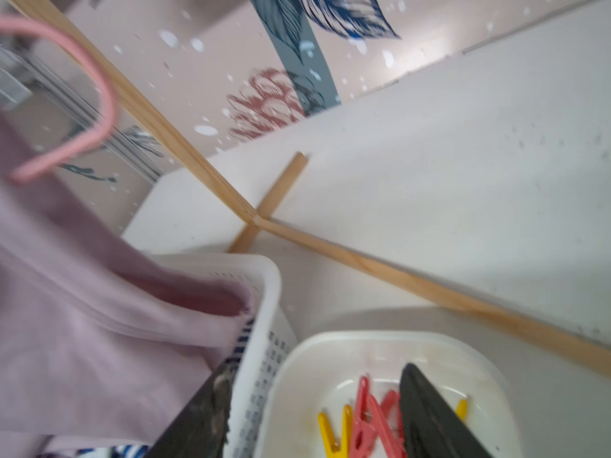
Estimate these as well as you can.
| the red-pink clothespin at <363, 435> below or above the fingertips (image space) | Below. |
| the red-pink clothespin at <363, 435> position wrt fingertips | Right: 4 cm / down: 14 cm / forward: 6 cm. |
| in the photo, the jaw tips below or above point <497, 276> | Below. |
